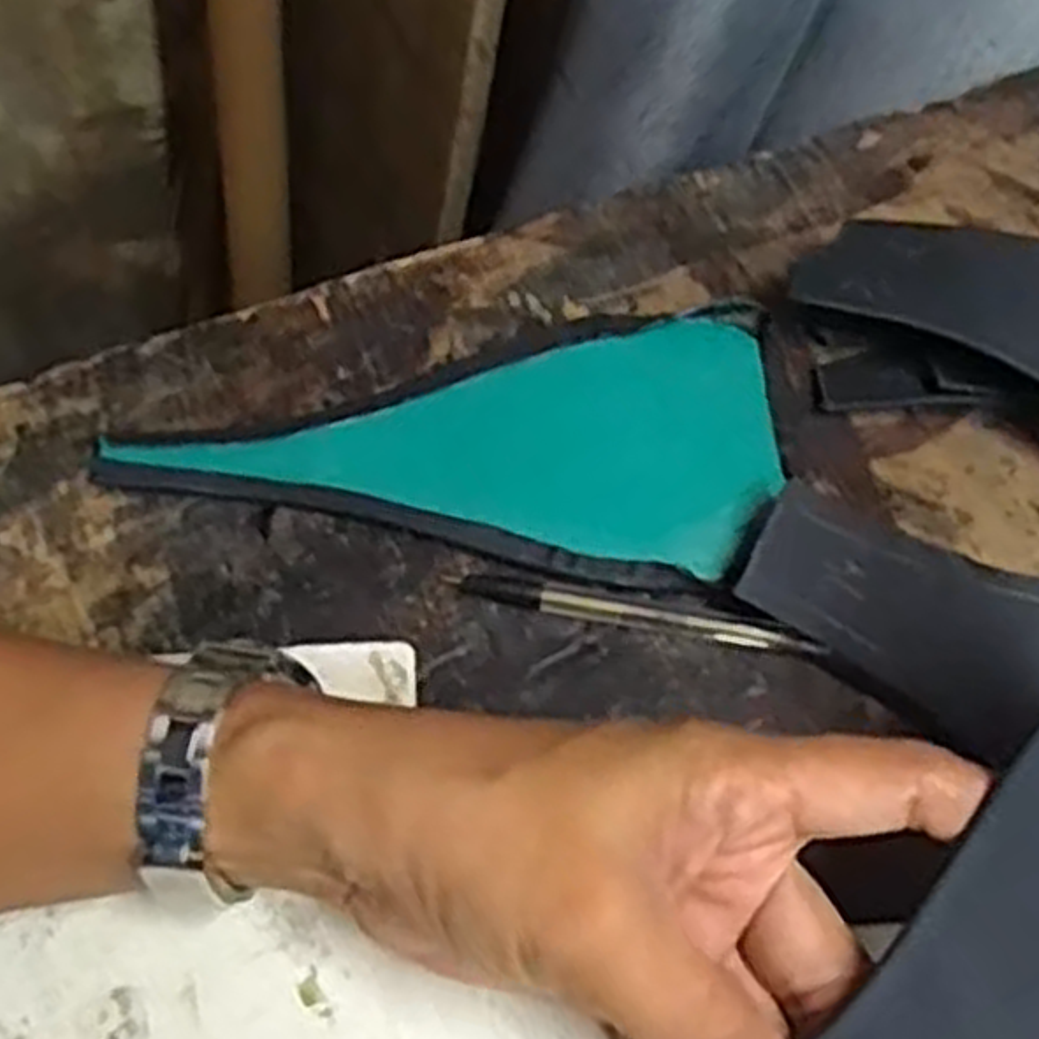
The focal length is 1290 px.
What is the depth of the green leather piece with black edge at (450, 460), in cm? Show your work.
Endpoints: (99, 478), (756, 339)
Actual size ≈ 20.7 cm
Size in the image = √((756 − 99)² + (478 − 339)²) = 672 px
Depth = focal length × actual size / size in the image = 1290 × 20.7 / 672 = 39.7 cm
